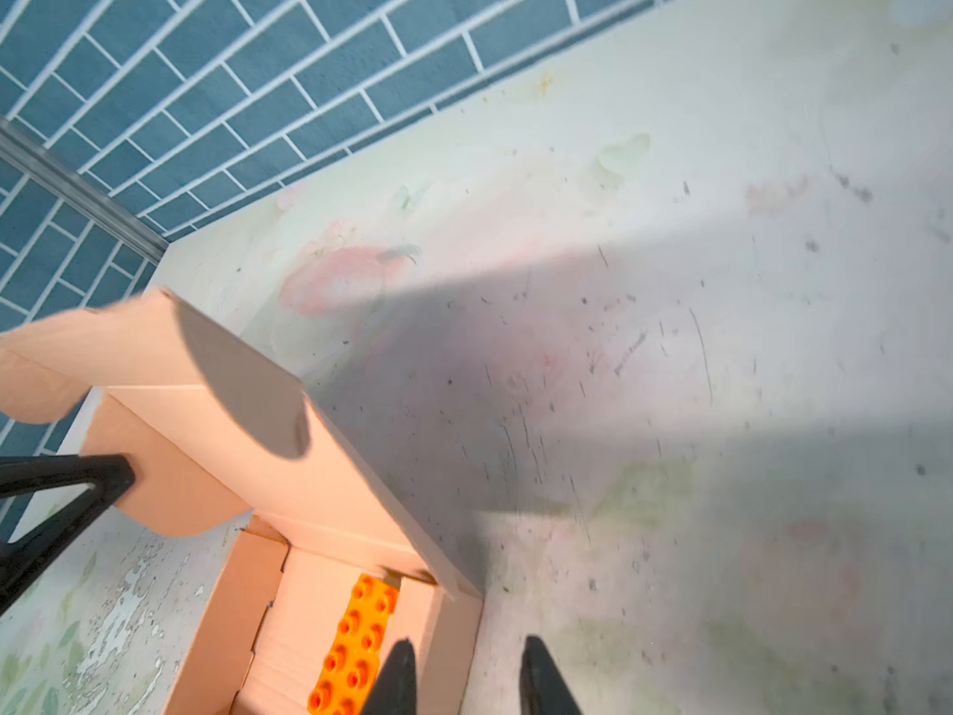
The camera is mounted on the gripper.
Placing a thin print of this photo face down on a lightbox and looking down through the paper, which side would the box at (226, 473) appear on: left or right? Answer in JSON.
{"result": "right"}

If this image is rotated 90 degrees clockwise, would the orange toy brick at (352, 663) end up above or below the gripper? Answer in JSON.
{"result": "above"}

